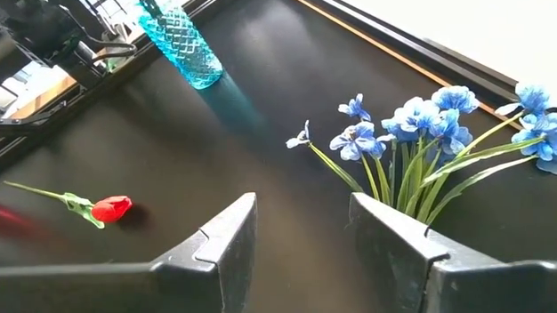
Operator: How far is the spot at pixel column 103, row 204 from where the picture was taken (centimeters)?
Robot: Approximately 32.5cm
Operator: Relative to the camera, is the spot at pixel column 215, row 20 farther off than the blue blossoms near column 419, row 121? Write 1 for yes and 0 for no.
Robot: 1
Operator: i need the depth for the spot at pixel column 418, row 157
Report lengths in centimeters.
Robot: Approximately 22.1cm
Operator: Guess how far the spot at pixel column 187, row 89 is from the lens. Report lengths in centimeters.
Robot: Approximately 44.1cm
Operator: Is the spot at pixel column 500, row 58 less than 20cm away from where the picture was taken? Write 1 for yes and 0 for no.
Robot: 0
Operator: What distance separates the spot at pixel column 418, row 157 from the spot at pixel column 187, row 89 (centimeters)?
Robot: Approximately 34.6cm
